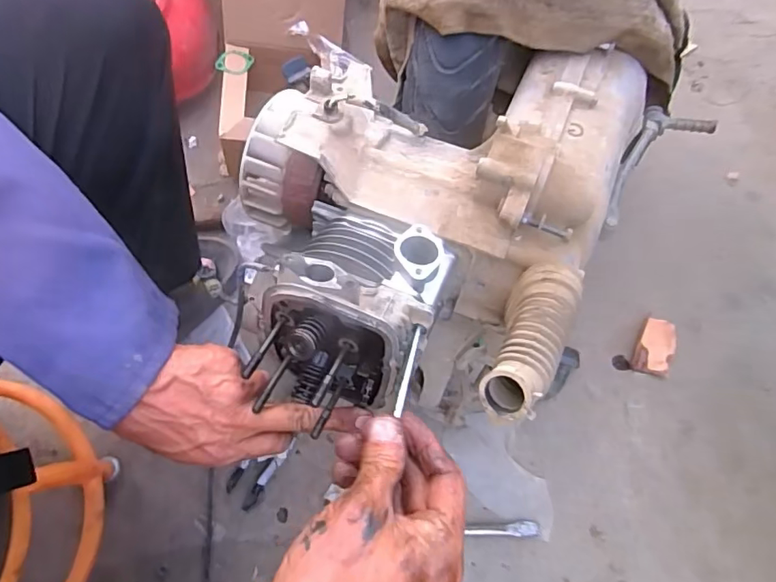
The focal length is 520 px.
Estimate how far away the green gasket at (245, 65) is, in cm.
70.7
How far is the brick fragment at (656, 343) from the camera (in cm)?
69.9
